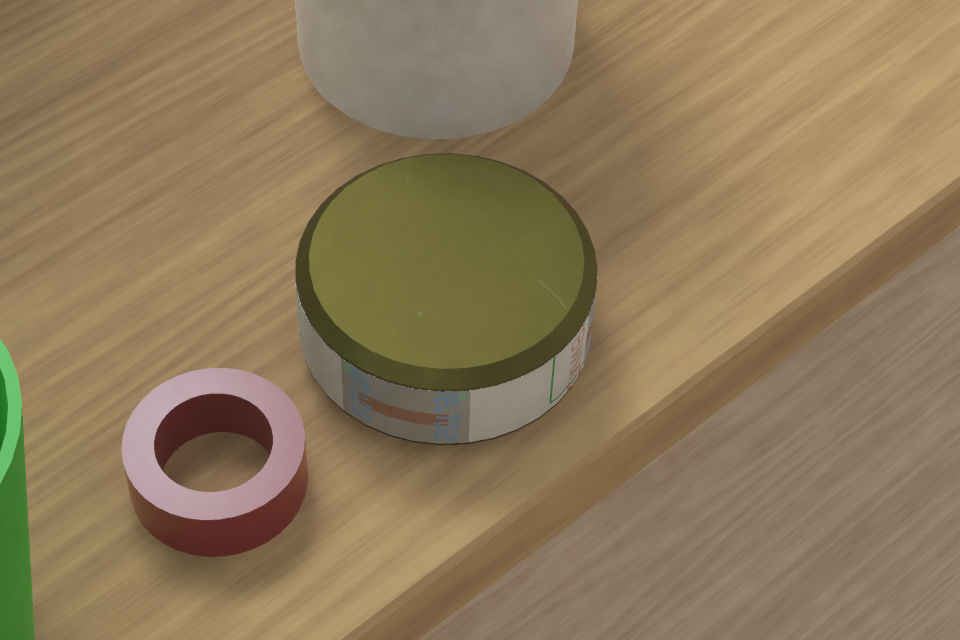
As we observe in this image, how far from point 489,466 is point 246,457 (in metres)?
0.068

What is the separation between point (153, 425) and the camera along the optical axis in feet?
1.793

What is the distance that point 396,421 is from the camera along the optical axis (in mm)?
557

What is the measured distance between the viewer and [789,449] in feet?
4.752

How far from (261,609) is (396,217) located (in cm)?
11.7

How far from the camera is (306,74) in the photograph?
65.3 centimetres

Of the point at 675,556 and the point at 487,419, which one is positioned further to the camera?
the point at 675,556

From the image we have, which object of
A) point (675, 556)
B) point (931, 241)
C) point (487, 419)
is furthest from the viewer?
point (675, 556)

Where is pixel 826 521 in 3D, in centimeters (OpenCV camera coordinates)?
(24.3, 14.1, 141.3)

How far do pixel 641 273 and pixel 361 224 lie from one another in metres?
0.091

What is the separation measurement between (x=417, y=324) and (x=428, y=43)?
0.100 m

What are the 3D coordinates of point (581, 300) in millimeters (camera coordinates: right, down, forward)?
(28, -5, 558)

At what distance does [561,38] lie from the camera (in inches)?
24.98

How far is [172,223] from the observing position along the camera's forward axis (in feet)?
2.015

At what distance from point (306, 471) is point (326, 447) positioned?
0.015m

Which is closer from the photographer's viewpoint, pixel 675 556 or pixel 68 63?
pixel 68 63

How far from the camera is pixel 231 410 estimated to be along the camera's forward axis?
0.560 m

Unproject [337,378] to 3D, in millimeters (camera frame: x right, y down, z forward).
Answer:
(-39, 16, 558)

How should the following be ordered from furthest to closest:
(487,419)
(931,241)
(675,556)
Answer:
(675,556)
(931,241)
(487,419)

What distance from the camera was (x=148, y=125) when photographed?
0.638 m

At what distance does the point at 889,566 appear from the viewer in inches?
54.80

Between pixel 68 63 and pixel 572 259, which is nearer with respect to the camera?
pixel 572 259

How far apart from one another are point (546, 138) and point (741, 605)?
2.589 feet
